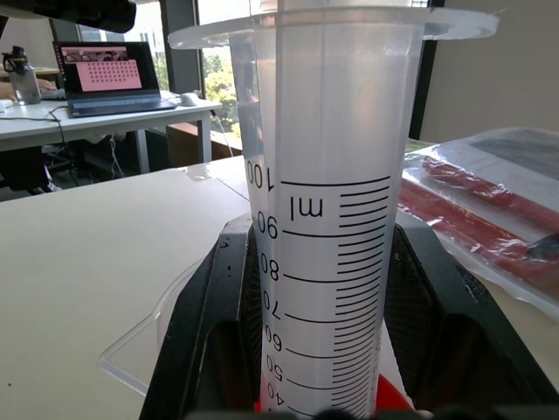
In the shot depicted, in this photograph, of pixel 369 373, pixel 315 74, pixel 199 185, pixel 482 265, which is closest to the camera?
pixel 315 74

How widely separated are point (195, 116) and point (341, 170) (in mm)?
1062

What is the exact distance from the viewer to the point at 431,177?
363mm

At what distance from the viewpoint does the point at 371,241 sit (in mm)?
72

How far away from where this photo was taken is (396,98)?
0.065m

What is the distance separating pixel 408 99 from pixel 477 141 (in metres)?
0.397

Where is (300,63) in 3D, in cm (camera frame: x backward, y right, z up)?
(-6.0, 0.4, 2.6)

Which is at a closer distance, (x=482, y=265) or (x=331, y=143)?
(x=331, y=143)

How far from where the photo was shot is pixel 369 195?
67 millimetres

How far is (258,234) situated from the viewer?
7.9 cm

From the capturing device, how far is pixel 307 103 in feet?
0.203

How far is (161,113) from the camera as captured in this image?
3.296 feet

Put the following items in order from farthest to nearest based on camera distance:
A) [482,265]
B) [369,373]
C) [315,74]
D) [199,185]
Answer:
[199,185], [482,265], [369,373], [315,74]

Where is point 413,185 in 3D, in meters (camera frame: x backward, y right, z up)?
(-0.366, 0.146, 0.027)

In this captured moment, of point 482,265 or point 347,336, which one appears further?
point 482,265

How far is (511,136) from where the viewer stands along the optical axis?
1.364ft

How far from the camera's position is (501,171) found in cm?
33.4

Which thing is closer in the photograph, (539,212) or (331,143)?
(331,143)

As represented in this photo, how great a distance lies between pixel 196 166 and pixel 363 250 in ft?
1.703

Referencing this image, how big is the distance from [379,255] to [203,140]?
3.584ft

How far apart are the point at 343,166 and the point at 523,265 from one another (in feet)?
0.918

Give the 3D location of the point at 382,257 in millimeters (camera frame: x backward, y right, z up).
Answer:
(-76, 23, -10)

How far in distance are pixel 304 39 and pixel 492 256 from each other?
293mm
